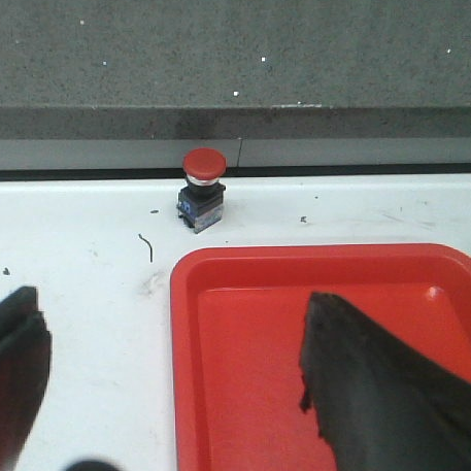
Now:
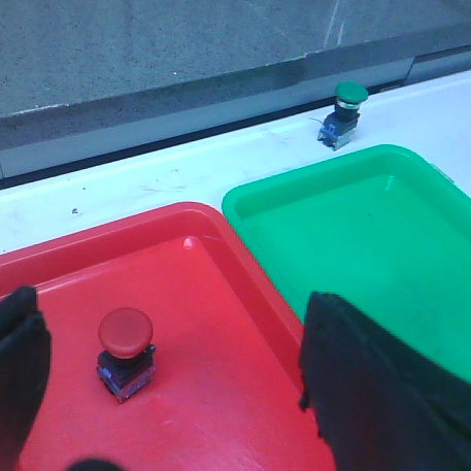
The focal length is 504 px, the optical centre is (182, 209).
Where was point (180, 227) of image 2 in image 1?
[426, 272]
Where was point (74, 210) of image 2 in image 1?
[303, 218]
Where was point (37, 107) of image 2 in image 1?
[299, 104]
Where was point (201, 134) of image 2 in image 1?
[460, 169]
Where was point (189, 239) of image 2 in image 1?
[434, 289]
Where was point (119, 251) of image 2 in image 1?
[348, 279]
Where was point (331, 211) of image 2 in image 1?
out of view
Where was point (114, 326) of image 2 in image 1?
hidden
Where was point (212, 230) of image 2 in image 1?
[470, 288]
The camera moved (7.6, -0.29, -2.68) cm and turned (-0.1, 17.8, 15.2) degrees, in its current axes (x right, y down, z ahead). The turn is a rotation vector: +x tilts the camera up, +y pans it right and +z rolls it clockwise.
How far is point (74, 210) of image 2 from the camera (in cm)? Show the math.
In image 1: (303, 218)
Lens distortion: small
Without the rotation = (303, 218) rotated by (0.1, -17.8, -15.2) degrees = (144, 206)
Disparity in x = 144 − 74 = 70 px
Pixels from centre = 144 − 182 = -38 px
Depth = (focal length × move right − pixels from centre × move ahead) ÷ disparity = (504 × 7.6 − (-38) × (-2.68)) ÷ 70 = (3830.4 − 101.84) ÷ 70 = 3728.56 ÷ 70 = 53.3 cm
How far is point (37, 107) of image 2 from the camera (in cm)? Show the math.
In image 1: (299, 104)
Lens distortion: small
Without the rotation = (299, 104) rotated by (0.1, -17.8, -15.2) degrees = (111, 99)
Disparity in x = 111 − 37 = 74 px
Pixels from centre = 111 − 182 = -71 px
Depth = (focal length × move right − pixels from centre × move ahead) ÷ disparity = (504 × 7.6 − (-71) × (-2.68)) ÷ 74 = (3830.4 − 190.28) ÷ 74 = 3640.12 ÷ 74 = 49.2 cm
